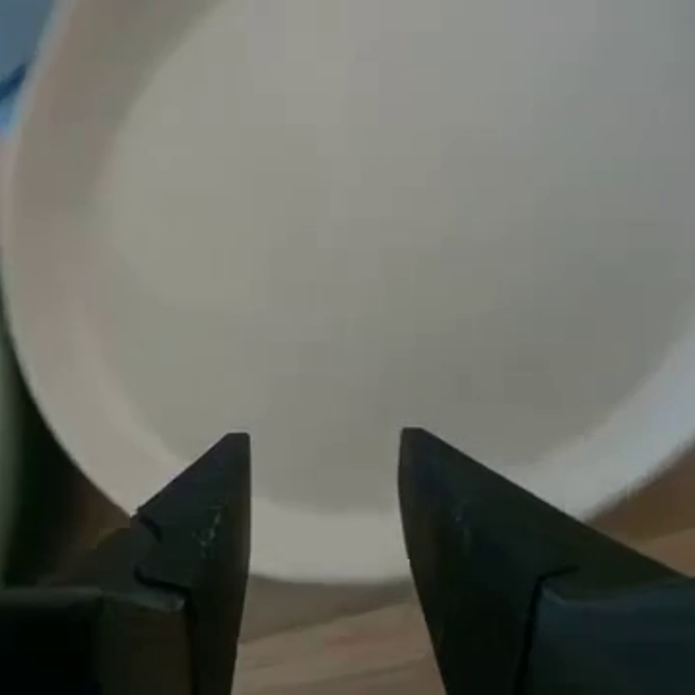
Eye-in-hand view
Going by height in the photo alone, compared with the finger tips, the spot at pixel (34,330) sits higher.
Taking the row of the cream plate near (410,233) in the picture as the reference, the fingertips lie below it.
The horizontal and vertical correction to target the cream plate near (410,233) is 3 cm to the right and 3 cm up.
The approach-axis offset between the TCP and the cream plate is 7 cm.
